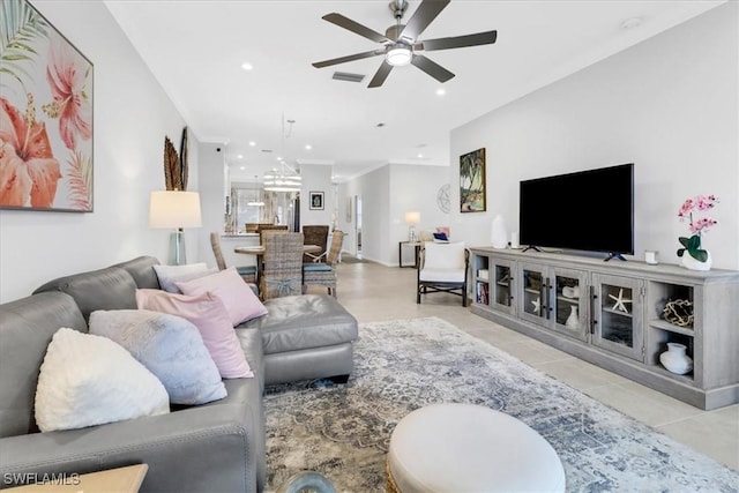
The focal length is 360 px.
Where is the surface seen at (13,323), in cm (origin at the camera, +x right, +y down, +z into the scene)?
(-108, 24, 109)

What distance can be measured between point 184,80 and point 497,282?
14.1 ft

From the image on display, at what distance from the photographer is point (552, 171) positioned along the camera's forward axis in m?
3.96

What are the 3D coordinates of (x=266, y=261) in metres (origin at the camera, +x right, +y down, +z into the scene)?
(-1.27, 0.19, 4.42)

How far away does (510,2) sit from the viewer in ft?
8.67

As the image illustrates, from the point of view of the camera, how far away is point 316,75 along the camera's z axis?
155 inches

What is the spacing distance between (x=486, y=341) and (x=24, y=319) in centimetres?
337

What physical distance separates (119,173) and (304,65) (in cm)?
204

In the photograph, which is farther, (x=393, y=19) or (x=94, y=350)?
(x=393, y=19)

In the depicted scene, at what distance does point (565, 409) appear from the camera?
222 centimetres

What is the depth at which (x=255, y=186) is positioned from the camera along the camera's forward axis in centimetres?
1383

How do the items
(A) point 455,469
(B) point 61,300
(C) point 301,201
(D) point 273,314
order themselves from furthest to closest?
(C) point 301,201, (D) point 273,314, (B) point 61,300, (A) point 455,469

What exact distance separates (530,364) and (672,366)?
0.92 m

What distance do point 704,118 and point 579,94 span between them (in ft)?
3.99

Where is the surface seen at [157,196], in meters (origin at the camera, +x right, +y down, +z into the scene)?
(-1.90, -0.45, 3.22)

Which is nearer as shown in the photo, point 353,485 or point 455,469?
point 455,469

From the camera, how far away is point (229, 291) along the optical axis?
247cm

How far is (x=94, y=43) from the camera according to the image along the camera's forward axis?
232 centimetres

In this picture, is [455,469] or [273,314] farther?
[273,314]

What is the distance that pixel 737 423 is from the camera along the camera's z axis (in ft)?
6.89

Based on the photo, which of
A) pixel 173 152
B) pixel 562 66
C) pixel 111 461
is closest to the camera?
pixel 111 461

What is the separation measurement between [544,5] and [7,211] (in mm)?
3489

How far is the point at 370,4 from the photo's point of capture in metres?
2.67
